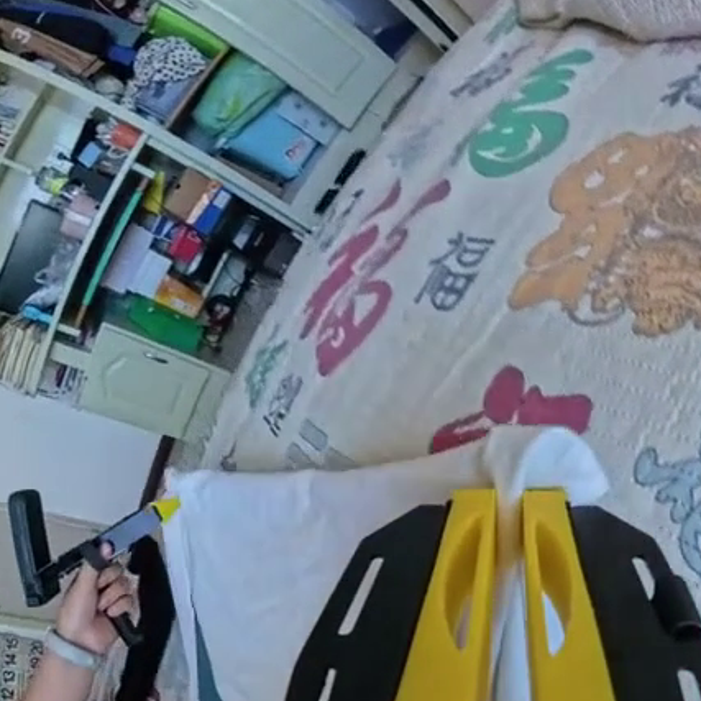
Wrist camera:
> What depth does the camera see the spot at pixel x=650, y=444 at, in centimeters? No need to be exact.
19 centimeters.
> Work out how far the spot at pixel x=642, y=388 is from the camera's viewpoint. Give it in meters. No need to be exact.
0.20 meters.
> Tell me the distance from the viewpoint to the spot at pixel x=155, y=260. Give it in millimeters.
2454 millimeters.
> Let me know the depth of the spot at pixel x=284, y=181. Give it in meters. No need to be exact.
2.53 meters.
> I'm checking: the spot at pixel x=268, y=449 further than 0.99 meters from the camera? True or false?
False.
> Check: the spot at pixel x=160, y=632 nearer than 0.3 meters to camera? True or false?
False.
